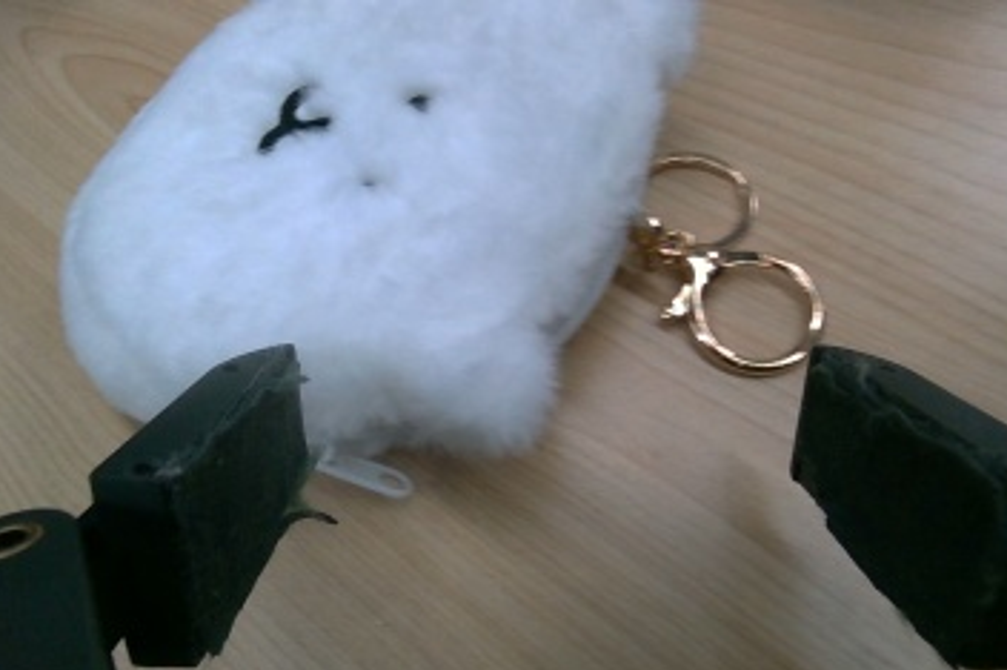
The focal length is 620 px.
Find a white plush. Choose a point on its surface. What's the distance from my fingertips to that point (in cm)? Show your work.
Where the fingertips would meet: pixel (548, 379), depth ≈ 11.2 cm
White plush: pixel (384, 216), depth ≈ 11.7 cm
Ahead = object depth − fingertip depth = 11.7 − 11.2 = 0.5 cm
Right of the fingertips ≈ -3.0 cm
Down from the fingertips ≈ -3.0 cm
Distance = √(ahead² + right² + down²) = √(0.5² + (-3.0)² + (-3.0)²) = 4.3 cm
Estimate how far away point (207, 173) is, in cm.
12.9
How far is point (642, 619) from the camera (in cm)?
11.2
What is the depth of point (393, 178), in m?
0.121
